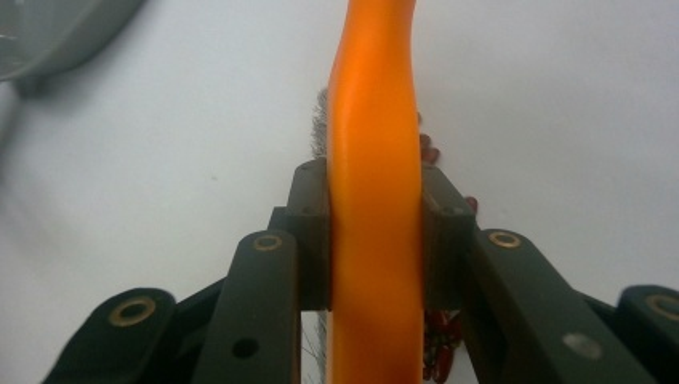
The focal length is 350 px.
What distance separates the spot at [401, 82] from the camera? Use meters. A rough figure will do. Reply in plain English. The distance from the camera to the spot at [401, 82] is 0.07m.
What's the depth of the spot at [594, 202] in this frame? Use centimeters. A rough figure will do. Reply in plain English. Measured from the camera, the spot at [594, 202] is 13cm away.
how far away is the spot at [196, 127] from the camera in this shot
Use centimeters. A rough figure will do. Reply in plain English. The spot at [196, 127] sits 21cm from the camera.
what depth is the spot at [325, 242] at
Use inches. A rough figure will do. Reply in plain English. The z-distance from the camera to the spot at [325, 242] is 3in.
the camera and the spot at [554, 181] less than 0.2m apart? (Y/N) Y
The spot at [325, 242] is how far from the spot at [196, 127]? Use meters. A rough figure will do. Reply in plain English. Straight-line distance, the spot at [196, 127] to the spot at [325, 242]: 0.17m.
